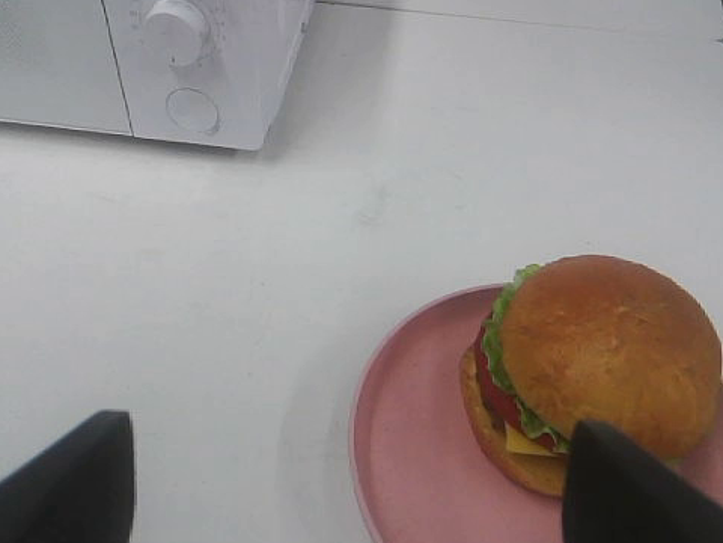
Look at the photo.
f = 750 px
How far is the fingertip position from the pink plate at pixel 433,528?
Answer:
about 25.0 centimeters
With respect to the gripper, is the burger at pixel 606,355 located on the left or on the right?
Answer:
right
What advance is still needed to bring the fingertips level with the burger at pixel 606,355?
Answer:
about 17.6 centimeters
